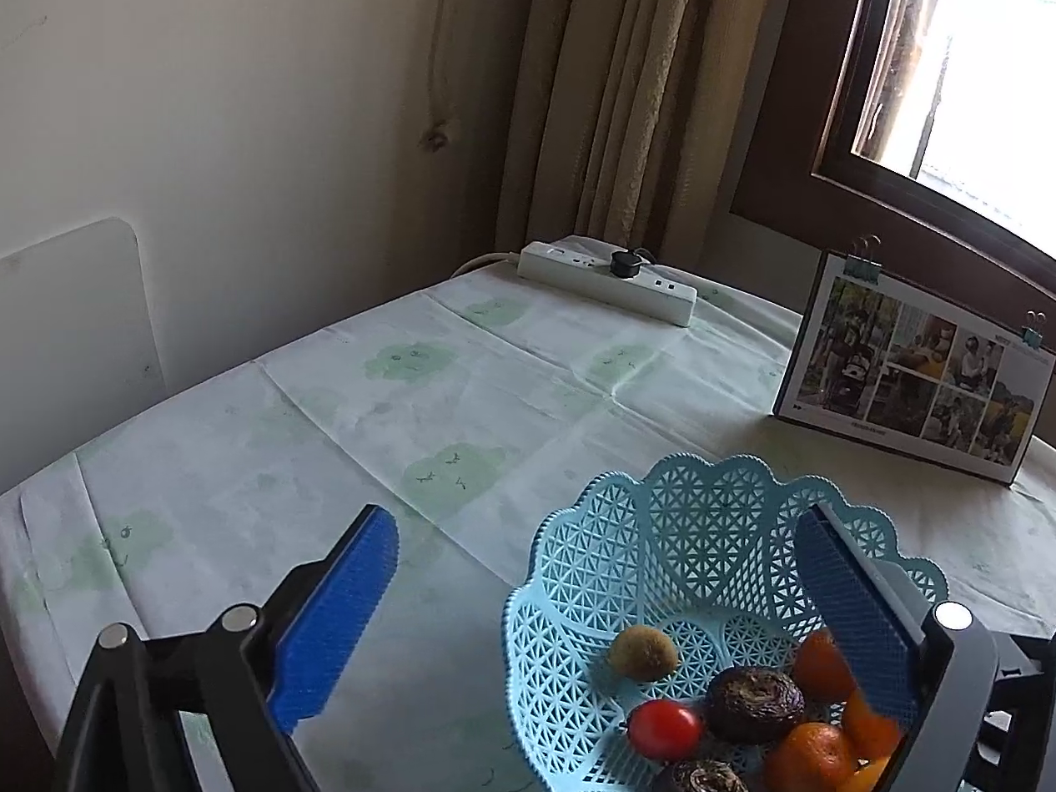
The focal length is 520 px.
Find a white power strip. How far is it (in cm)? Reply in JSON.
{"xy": [655, 295], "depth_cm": 50.8}
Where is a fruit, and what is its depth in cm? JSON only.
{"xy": [812, 762], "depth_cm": 13.8}
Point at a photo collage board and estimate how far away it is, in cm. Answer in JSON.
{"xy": [891, 366], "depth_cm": 38.5}
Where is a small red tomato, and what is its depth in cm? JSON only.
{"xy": [664, 728], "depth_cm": 15.6}
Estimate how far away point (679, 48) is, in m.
0.648
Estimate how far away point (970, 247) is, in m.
0.656
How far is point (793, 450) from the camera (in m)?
0.371
